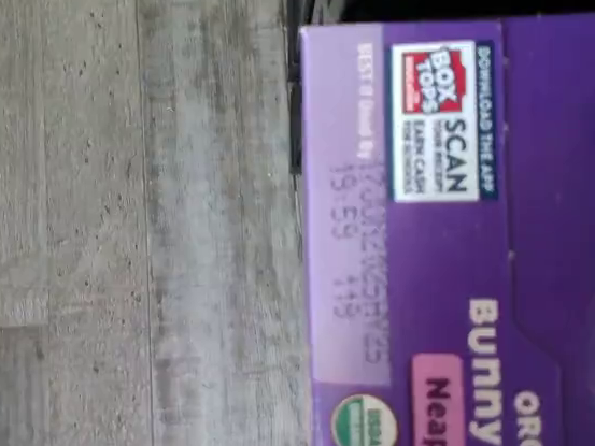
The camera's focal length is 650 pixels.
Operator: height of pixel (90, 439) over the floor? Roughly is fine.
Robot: Around 0 centimetres
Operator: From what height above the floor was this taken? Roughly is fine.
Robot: Around 37 centimetres
